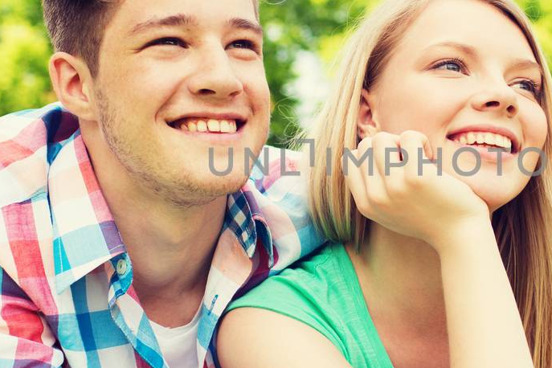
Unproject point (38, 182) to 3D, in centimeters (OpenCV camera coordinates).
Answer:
(-76, -1, 312)

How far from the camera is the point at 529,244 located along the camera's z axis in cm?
318

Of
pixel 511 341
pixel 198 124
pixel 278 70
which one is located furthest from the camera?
pixel 278 70

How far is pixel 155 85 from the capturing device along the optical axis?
9.61 ft

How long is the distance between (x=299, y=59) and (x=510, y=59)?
1976 centimetres

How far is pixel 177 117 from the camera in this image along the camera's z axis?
2.96 metres

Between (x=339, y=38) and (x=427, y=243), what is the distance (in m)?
18.6

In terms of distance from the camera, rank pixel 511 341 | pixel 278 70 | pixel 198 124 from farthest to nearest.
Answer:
pixel 278 70
pixel 198 124
pixel 511 341

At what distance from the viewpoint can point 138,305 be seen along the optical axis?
3.02 meters

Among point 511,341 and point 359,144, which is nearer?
point 511,341

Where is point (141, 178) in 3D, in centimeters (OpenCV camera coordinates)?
(-43, -2, 302)

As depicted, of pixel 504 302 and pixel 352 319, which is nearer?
pixel 504 302

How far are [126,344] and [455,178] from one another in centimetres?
119

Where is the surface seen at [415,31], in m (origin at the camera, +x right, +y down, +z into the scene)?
(0.48, -0.52, 3.12)

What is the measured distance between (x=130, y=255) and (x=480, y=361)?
50.0 inches

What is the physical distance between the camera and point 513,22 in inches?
124

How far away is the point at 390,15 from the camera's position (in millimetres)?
3229

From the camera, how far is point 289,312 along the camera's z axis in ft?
9.30

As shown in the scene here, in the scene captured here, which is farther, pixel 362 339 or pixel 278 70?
pixel 278 70

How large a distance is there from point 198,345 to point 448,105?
1.12 m

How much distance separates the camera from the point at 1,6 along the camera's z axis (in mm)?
21911

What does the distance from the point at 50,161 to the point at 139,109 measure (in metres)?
0.50

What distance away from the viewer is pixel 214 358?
3.11 meters
